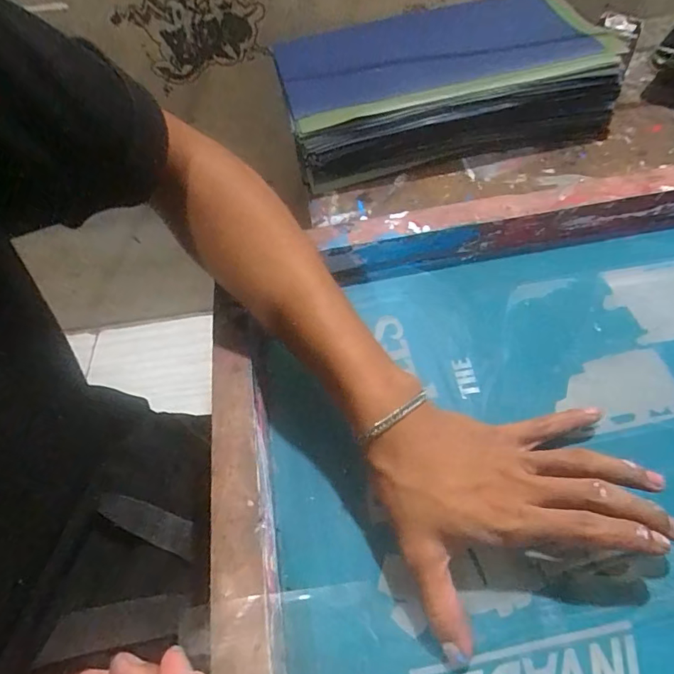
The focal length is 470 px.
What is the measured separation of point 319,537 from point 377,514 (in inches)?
1.52

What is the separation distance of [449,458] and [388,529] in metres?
0.063

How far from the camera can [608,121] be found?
494mm

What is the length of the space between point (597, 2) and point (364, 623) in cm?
104.8

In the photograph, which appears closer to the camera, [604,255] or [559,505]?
[559,505]

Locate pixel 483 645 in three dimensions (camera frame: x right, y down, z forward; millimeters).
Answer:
(78, 165, 258)

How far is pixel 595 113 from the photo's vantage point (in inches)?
19.06

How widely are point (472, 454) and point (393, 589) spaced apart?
0.090m

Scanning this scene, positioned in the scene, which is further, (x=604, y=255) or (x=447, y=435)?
(x=604, y=255)

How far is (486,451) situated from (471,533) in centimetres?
4.8

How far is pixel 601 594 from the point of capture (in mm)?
263

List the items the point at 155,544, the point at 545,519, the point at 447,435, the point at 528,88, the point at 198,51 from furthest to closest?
the point at 198,51 > the point at 528,88 > the point at 155,544 > the point at 447,435 > the point at 545,519

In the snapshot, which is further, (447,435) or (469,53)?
(469,53)

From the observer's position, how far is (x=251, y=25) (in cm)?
77.8

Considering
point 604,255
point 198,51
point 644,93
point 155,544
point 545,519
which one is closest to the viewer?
point 545,519

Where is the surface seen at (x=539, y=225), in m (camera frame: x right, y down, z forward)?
(0.176, -0.097, 0.405)

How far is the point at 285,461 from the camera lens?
12.86 inches

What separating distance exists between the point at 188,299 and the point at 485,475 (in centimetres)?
112.5

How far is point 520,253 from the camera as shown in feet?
1.357

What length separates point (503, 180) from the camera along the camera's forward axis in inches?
19.01

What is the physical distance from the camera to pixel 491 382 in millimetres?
349

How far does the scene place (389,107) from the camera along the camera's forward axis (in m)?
0.450

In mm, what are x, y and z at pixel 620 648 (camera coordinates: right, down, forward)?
(147, 162, 249)
